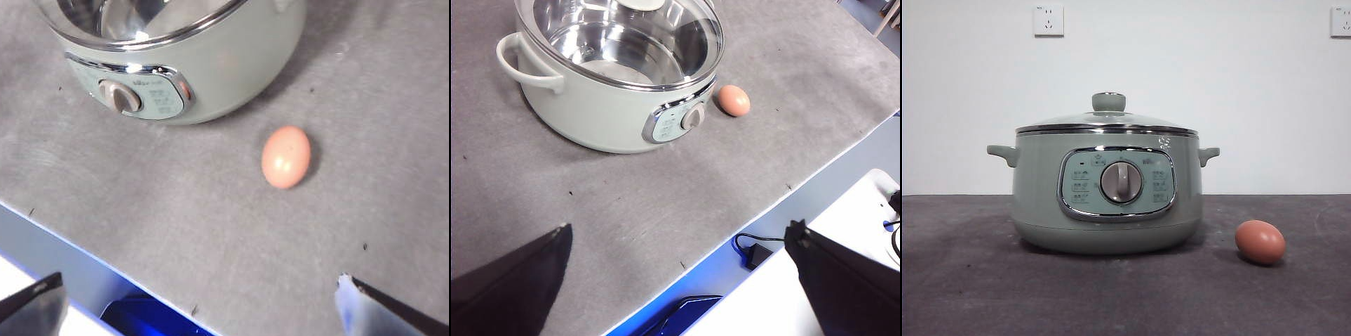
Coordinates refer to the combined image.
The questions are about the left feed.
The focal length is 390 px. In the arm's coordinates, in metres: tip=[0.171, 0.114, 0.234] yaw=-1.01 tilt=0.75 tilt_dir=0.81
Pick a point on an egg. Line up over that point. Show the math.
Egg: pixel (285, 157)
Spot straight below the gripper: (257, 325)
Offset right in the picture: about 0.033 m
Offset up in the picture: about 0.140 m
Picture right, in the arm's axes = (cos(yaw), sin(yaw)) = (cos(-1.01), sin(-1.01)) = (0.532, -0.847)
Picture up, in the arm's axes = (-sin(yaw), cos(yaw)) = (0.847, 0.532)
Move = offset right * picture right + offset up * picture up = 0.033 * (0.532, -0.847) + 0.140 * (0.847, 0.532) = (0.136, 0.047) m
Target = tip + move = (0.171, 0.114) + (0.136, 0.047) = (0.307, 0.161) m
Distance to move = sqrt(0.136^2 + 0.047^2) = 0.144 m
Lined up before moving (within 0.02 m)? 0.144 >= 0.02, so no
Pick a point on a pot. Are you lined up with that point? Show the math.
Pot: pixel (214, 61)
Spot straight below the gripper: (257, 325)
Offset right in the picture: about -0.020 m
Offset up in the picture: about 0.198 m
Picture right, in the arm's axes = (cos(yaw), sin(yaw)) = (cos(-1.01), sin(-1.01)) = (0.532, -0.847)
Picture up, in the arm's axes = (-sin(yaw), cos(yaw)) = (0.847, 0.532)
Move = offset right * picture right + offset up * picture up = -0.020 * (0.532, -0.847) + 0.198 * (0.847, 0.532) = (0.157, 0.122) m
Target = tip + move = (0.171, 0.114) + (0.157, 0.122) = (0.328, 0.236) m
Distance to move = sqrt(0.157^2 + 0.122^2) = 0.199 m
Lined up (within 0.02 m)? 0.199 >= 0.02, so no
